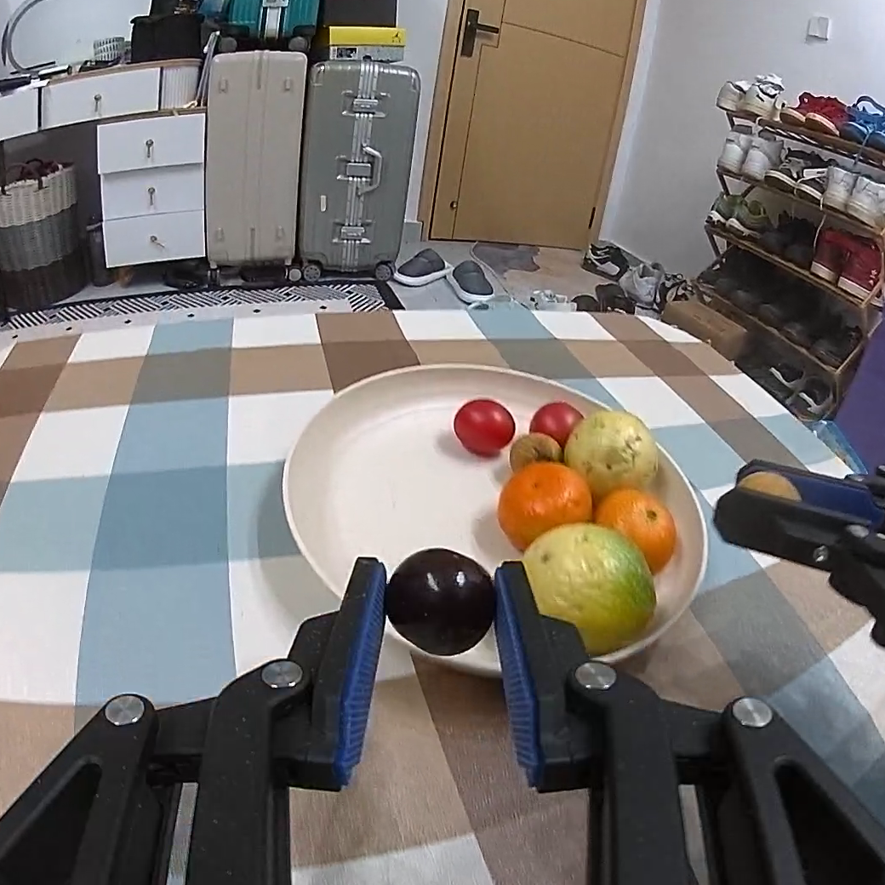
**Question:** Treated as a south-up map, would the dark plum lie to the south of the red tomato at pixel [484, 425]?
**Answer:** no

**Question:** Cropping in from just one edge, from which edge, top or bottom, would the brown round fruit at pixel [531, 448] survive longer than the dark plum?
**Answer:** bottom

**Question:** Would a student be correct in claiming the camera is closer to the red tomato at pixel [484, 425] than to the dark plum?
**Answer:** no

